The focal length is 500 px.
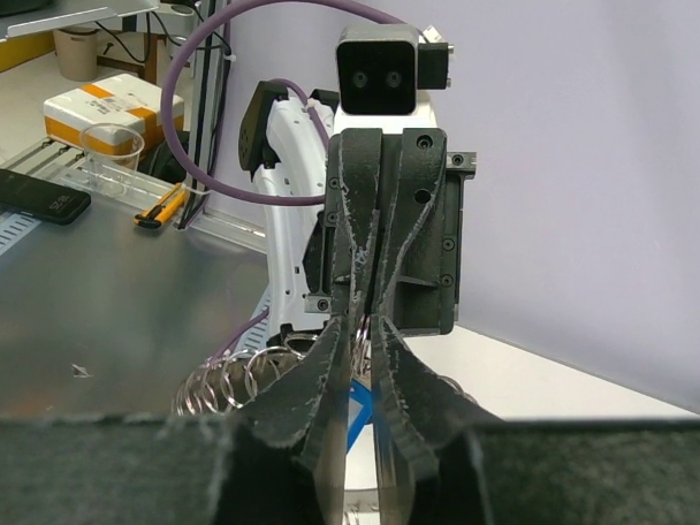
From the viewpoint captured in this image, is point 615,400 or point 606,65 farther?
point 615,400

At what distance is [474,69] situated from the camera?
619mm

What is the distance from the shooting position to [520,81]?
0.616 m

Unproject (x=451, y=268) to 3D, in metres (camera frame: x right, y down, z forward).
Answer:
(0.052, 0.003, 0.251)

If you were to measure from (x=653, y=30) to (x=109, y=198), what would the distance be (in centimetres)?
78.2

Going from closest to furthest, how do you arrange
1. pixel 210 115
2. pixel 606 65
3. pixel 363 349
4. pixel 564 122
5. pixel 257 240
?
pixel 363 349, pixel 606 65, pixel 564 122, pixel 210 115, pixel 257 240

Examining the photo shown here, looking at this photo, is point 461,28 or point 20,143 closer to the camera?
point 461,28

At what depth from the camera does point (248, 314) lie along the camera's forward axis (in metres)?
0.709

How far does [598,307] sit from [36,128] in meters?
2.200

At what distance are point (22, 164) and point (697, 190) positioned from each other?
3.275ft

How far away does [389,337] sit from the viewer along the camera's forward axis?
124 millimetres

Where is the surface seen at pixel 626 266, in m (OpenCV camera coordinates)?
(0.421, 0.006, 0.740)

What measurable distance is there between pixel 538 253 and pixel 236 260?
1.532 feet

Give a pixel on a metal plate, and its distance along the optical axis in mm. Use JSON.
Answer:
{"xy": [47, 298], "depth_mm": 634}

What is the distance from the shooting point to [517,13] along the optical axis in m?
0.574

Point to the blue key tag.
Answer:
[356,411]

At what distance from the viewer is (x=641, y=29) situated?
21.90 inches

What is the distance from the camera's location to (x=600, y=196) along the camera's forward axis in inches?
26.92

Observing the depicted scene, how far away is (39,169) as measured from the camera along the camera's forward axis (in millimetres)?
799
